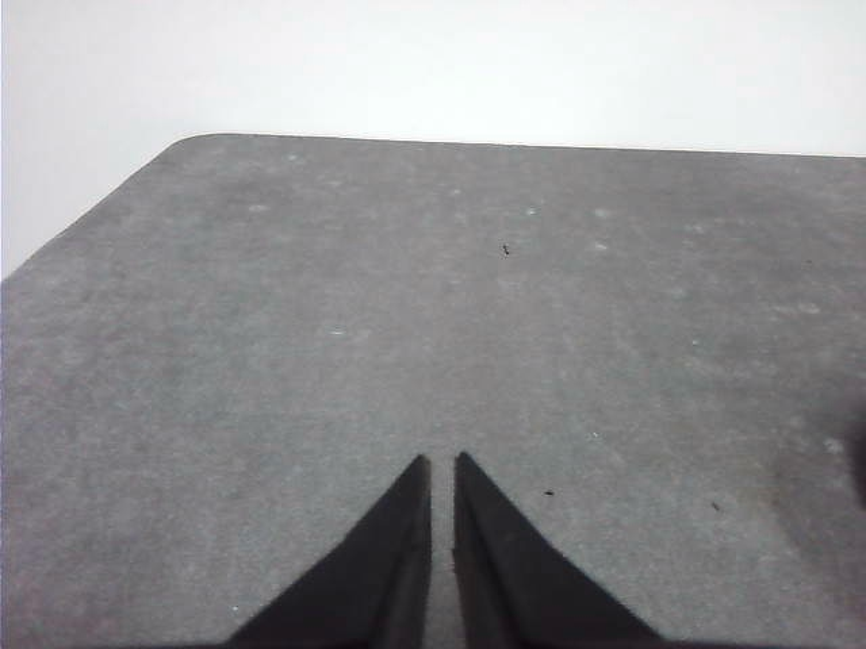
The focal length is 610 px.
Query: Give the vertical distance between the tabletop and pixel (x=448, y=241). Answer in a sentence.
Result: Its height is 0.0 centimetres.
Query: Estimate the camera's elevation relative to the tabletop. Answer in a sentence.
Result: It's 20.9 centimetres up.
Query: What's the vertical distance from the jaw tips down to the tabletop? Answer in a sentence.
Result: I'd estimate 11.8 centimetres.
